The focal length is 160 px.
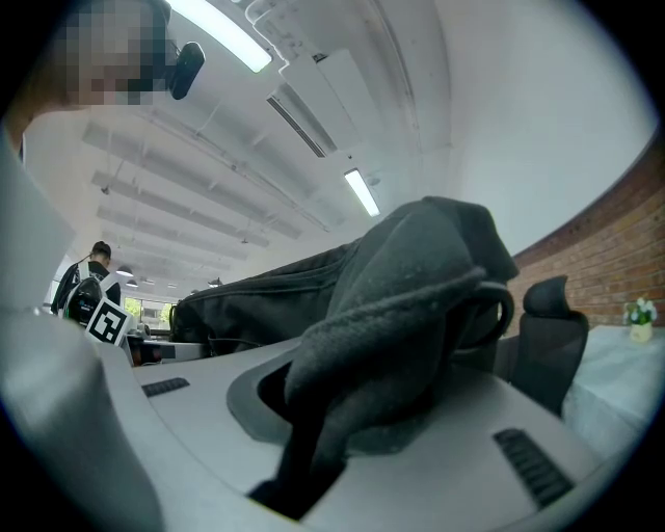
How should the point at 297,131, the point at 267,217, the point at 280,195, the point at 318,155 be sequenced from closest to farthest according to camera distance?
the point at 297,131
the point at 318,155
the point at 280,195
the point at 267,217

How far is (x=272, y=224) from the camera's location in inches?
147.76

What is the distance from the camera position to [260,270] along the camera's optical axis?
5.12 m

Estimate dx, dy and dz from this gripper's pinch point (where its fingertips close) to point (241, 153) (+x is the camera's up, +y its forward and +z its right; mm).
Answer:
(1666, 1698, -1349)

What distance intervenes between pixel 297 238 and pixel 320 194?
77.51 inches

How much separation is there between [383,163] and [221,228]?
383.8 cm

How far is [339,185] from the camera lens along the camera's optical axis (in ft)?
8.82

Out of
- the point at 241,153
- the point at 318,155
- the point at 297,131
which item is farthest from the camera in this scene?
the point at 241,153

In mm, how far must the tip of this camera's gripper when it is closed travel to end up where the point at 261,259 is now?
5734

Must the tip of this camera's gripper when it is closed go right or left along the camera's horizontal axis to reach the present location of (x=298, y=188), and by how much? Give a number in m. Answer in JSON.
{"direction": "left", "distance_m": 0.666}

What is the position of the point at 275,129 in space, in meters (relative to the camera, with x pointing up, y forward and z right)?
(1.759, 1.604, -0.770)

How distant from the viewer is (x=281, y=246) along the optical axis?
4877 mm

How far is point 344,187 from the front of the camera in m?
2.75

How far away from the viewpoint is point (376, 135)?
5.452 feet

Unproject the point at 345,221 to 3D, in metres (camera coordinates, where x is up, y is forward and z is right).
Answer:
(1.082, 3.925, 0.269)

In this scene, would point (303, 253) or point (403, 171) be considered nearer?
point (403, 171)

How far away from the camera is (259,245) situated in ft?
15.32

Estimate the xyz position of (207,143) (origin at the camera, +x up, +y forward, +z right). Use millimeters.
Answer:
(1627, 1453, -1724)

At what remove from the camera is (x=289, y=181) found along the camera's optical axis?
251.7cm

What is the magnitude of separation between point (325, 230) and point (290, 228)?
41.45 inches

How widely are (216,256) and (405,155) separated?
18.682ft

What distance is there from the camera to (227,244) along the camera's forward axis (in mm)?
4170

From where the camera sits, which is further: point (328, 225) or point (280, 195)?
point (328, 225)

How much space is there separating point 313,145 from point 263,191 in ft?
6.09

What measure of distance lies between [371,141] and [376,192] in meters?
1.00
